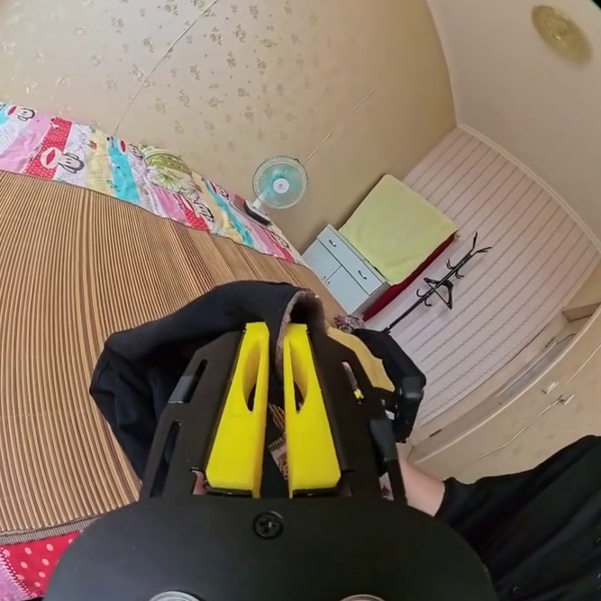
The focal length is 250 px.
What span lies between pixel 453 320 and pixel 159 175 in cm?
308.7

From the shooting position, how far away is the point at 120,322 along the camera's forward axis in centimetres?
42.6

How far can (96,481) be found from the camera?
0.680ft

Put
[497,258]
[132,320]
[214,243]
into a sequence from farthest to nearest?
1. [497,258]
2. [214,243]
3. [132,320]

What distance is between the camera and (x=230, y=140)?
1.571 m

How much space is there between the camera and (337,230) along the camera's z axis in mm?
2889

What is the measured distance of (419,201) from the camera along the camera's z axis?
2557 millimetres

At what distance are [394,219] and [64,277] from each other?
2900 millimetres

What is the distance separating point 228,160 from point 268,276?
1.093 metres

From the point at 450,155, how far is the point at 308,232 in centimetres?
221.3

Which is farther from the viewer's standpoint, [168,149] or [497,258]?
[497,258]

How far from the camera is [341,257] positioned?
2.808 m

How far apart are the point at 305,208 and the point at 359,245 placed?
774mm

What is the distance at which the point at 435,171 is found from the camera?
9.435 feet

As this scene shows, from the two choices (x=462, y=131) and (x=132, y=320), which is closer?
(x=132, y=320)

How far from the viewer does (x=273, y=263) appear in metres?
1.394

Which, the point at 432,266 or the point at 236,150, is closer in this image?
the point at 236,150

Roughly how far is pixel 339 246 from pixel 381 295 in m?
0.741

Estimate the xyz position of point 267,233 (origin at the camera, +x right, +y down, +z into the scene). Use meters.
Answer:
(-0.227, -0.466, 1.747)

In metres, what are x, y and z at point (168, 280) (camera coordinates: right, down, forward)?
(-0.357, -0.060, 0.641)

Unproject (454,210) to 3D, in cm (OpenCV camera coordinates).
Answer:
(187.8, -112.6, 273.5)

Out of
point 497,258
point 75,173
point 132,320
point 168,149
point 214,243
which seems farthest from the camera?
point 497,258

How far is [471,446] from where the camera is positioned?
1.436 metres
